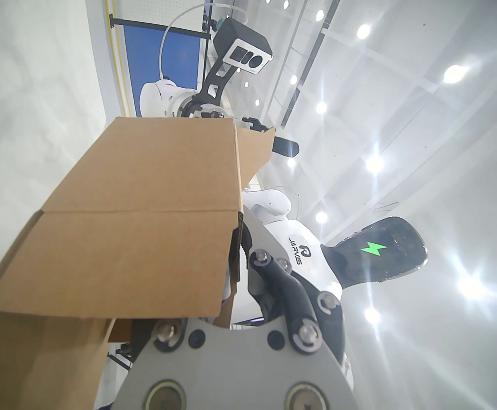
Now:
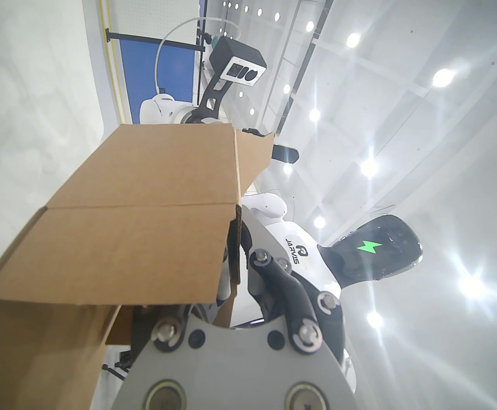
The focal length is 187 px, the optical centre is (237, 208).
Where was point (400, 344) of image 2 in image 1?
[396, 341]
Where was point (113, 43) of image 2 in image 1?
[117, 29]
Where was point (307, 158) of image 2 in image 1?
[311, 153]
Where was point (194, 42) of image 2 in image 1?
[200, 29]
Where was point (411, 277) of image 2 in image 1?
[411, 276]
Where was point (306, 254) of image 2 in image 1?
[309, 254]
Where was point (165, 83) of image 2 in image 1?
[169, 72]
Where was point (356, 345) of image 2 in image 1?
[352, 341]
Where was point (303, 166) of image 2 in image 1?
[307, 160]
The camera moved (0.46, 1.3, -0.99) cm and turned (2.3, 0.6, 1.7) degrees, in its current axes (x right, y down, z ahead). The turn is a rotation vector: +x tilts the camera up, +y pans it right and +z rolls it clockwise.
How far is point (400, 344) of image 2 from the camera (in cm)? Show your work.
Match in image 1: (396, 341)
Lens distortion: too large to triangulate
Depth by eye ≈ 312.5 cm
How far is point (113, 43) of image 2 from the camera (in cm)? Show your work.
Match in image 1: (117, 29)
Lens distortion: too large to triangulate
Depth by eye ≈ 207.1 cm
